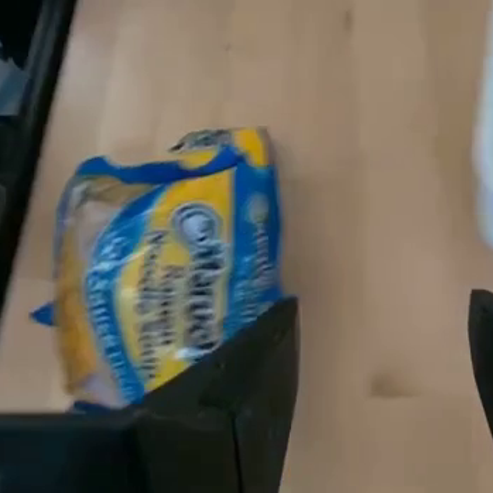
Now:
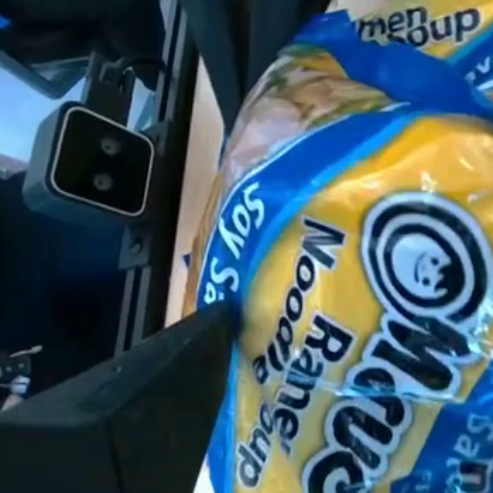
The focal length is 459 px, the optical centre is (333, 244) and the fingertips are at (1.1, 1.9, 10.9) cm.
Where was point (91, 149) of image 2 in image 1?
out of view
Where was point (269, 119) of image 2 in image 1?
[96, 209]
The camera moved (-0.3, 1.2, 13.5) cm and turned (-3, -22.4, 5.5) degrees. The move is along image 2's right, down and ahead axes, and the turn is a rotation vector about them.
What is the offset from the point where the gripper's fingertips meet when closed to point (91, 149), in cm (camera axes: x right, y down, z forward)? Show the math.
Same point in image 1: out of view, so can't triangulate
Estimated depth ≈ 20.2 cm
Right of the camera ≈ -10.8 cm
Down from the camera ≈ -4.2 cm
Offset = (right, down, depth) − fingertips = (-10.8, -4.2, 20.2) − (1.1, 1.9, 10.9) = (-11.9, -6.1, 9.3) cm
Between the fingers? no
